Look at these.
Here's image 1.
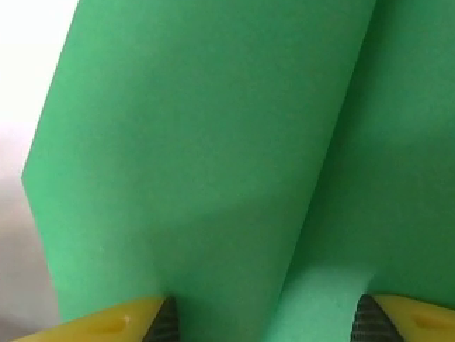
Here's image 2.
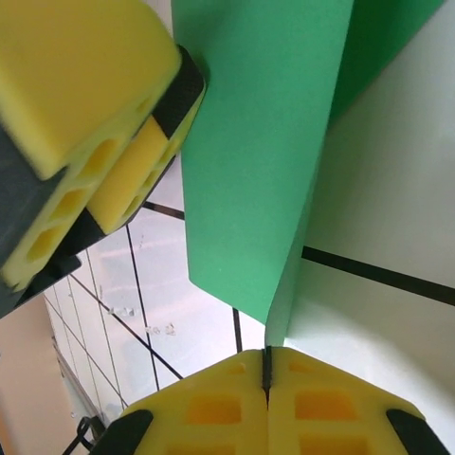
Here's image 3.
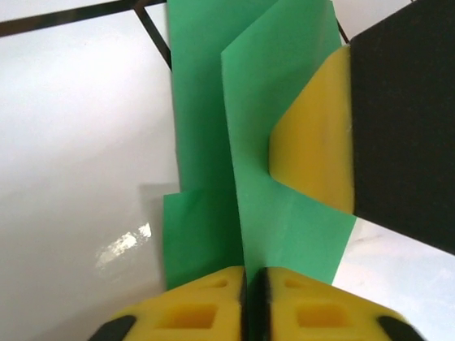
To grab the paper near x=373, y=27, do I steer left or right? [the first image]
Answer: Right.
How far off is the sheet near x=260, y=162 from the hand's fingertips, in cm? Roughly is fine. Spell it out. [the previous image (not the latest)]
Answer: Six centimetres.
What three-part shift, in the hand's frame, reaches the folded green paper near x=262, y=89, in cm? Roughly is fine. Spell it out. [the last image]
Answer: Zero centimetres right / five centimetres up / five centimetres forward.
